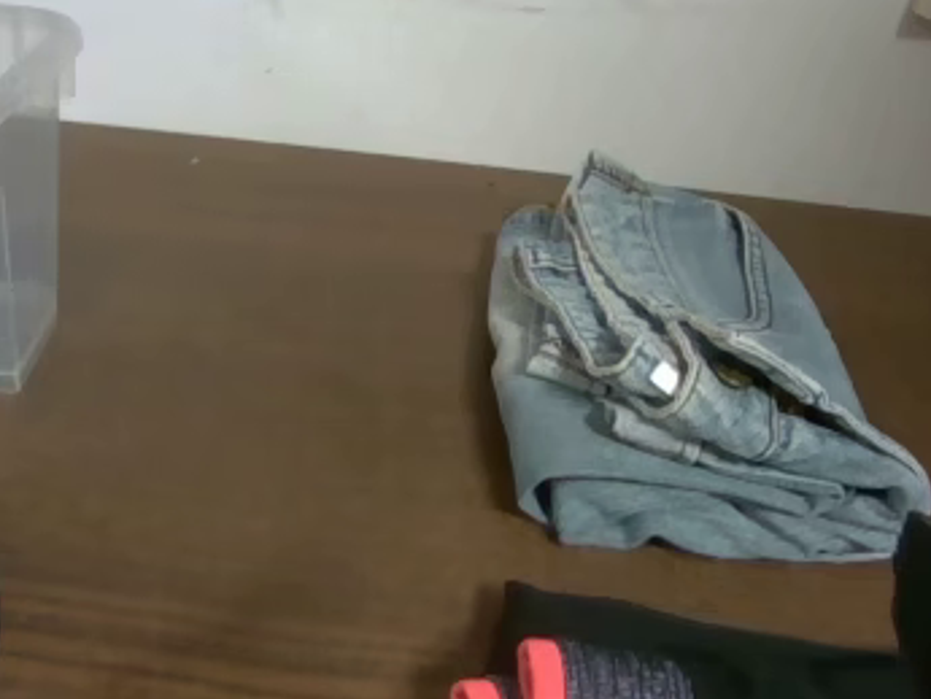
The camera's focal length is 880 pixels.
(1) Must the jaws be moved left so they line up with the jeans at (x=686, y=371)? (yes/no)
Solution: No
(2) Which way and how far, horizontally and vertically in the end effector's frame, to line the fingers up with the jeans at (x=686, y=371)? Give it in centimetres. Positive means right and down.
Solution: [11.2, 11.9]
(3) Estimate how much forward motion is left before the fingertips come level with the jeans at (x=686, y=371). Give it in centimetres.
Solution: 23.4
